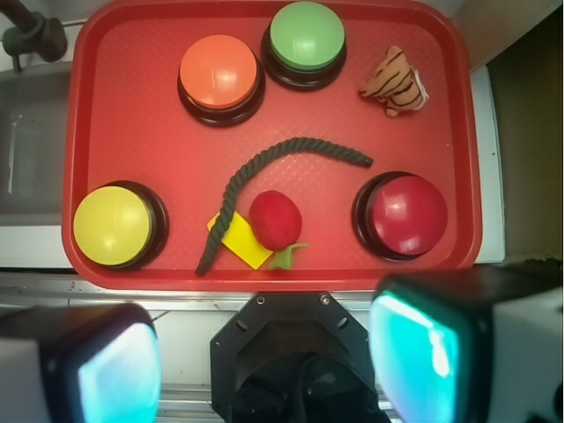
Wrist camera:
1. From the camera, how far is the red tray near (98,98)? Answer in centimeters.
That's 29.2 cm.
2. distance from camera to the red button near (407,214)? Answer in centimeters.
The red button near (407,214) sits about 24.7 cm away.
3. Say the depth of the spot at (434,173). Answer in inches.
Somewhere near 11.4 in.
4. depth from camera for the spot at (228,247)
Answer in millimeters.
Approximately 271 mm.
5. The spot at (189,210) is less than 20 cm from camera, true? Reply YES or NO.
NO
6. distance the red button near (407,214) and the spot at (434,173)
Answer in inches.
About 3.0 in, straight-line.
